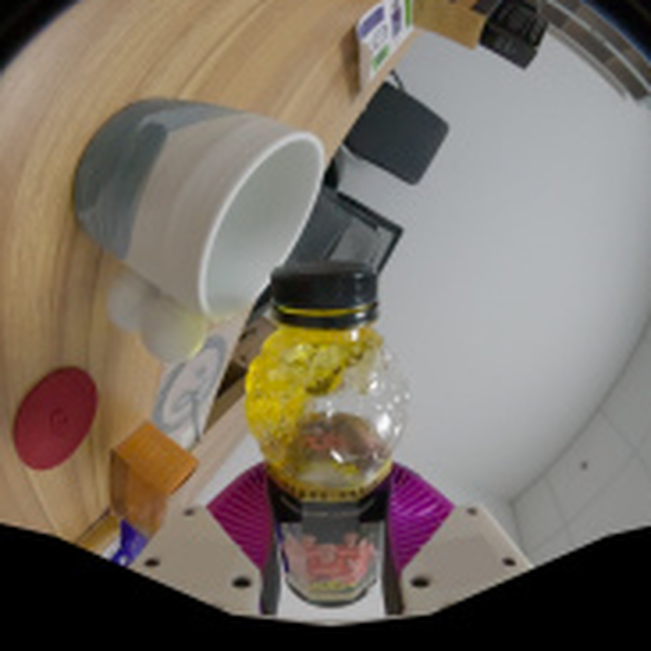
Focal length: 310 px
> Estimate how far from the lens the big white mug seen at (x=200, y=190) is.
0.08m, roughly.
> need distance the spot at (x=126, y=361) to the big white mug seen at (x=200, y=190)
About 0.19m, straight-line.
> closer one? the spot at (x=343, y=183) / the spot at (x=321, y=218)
Closer: the spot at (x=321, y=218)
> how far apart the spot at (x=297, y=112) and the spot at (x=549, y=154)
approx 1.64m
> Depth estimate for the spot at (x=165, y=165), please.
I'd estimate 0.08m.
